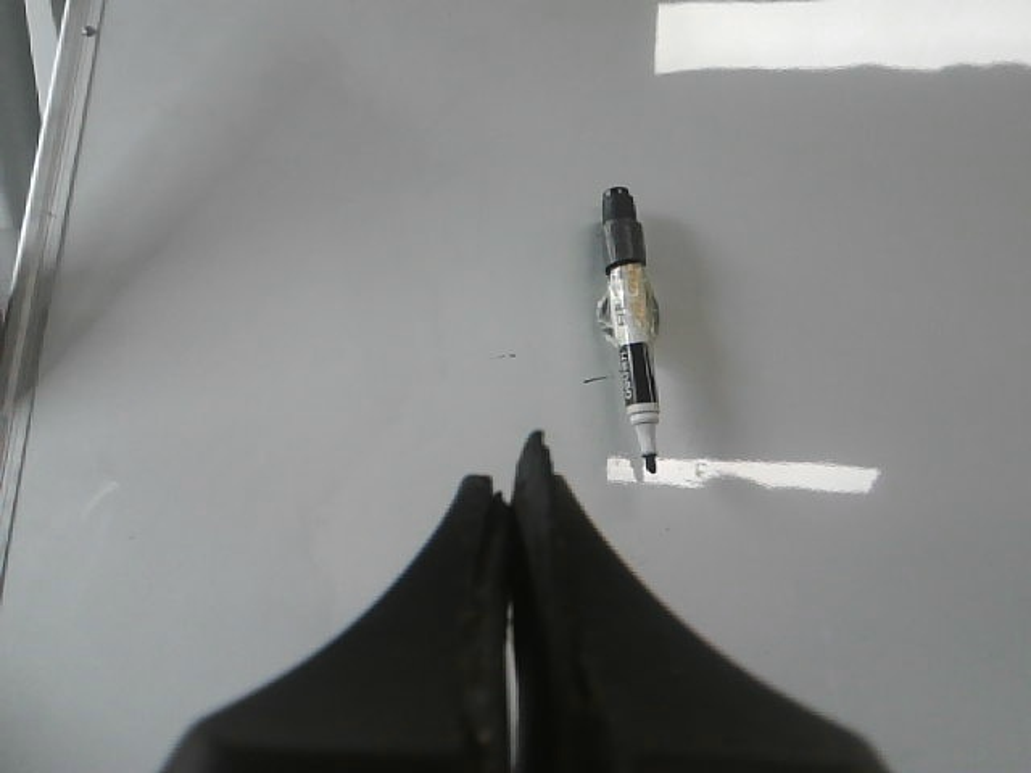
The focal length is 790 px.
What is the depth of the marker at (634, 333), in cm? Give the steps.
Actual size ≈ 12.1 cm
Edge pixels: (607, 190), (655, 438)
Size in pixels = √((655 - 607)² + (438 - 190)²) = 253 px
Depth = focal length · actual size / size in pixels = 790 · 12.1 / 253 = 37.8 cm
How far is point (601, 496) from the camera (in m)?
0.374
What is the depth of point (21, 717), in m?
0.354
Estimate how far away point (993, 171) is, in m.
0.403
